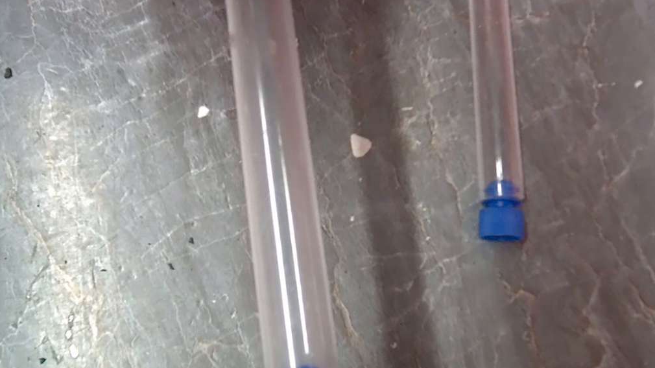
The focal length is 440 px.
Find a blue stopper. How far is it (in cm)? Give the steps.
Position in the image: (503, 225)
Edges: (502, 180), (502, 241)
Size in the image = 241 - 180 = 61 px
Actual size ≈ 2.2 cm
Distance = focal length · actual size / size in the image = 440 · 2.2 / 61 = 15.9 cm
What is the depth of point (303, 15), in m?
0.18
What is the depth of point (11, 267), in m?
0.16
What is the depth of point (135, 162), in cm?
16.9
